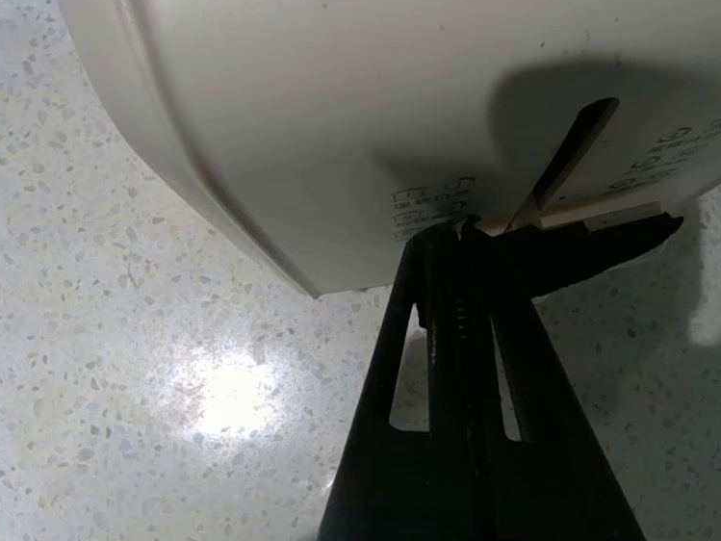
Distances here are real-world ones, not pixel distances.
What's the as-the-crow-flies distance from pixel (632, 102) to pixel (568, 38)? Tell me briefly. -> Straight-line distance, pixel (632, 102) to pixel (568, 38): 1.9 cm.
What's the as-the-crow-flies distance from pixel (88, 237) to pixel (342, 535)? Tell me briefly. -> Straight-line distance, pixel (88, 237) to pixel (342, 535): 19.5 cm.
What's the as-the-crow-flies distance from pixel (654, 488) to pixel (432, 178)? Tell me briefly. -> Straight-line distance, pixel (654, 488) to pixel (432, 178): 18.2 cm.
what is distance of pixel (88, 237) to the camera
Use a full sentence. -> Along the camera's viewing axis, pixel (88, 237) is 23.3 cm out.
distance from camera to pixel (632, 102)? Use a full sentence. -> The depth of pixel (632, 102) is 8.2 cm.
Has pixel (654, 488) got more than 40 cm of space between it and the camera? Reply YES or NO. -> NO
